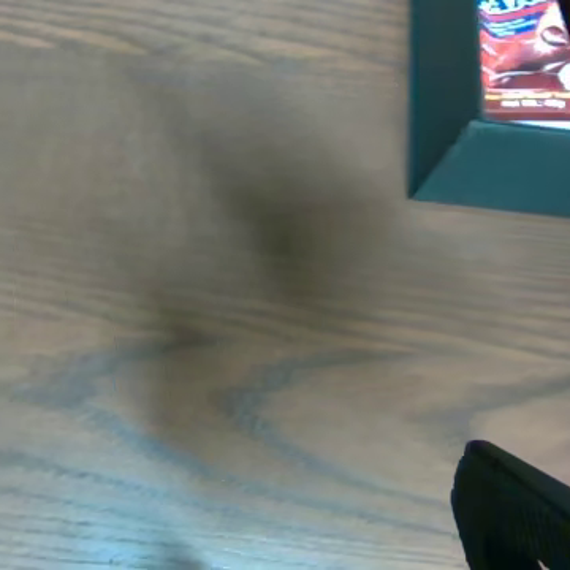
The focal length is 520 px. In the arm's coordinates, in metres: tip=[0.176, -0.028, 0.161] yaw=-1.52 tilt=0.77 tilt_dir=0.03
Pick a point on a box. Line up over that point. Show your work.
Box: pixel (493, 165)
Where the gripper would land: (205, 457)
Gap right in the picture ≈ 0.141 m
Gap up in the picture ≈ 0.141 m
Picture right, in the arm's axes = (cos(yaw), sin(yaw)) = (cos(-1.52), sin(-1.52)) = (0.051, -0.999)
Picture up, in the arm's axes = (-sin(yaw), cos(yaw)) = (0.999, 0.051)
Move = gap right · picture right + gap up · picture up = 0.141 · (0.051, -0.999) + 0.141 · (0.999, 0.051) = (0.148, -0.134) m
Target = tip + move = (0.176, -0.028) + (0.148, -0.134) = (0.324, -0.162) m
Distance to move = √(0.148² + (-0.134)²) = 0.200 m
Lined up already (within 0.02 m)? 0.200 ≥ 0.02, so no
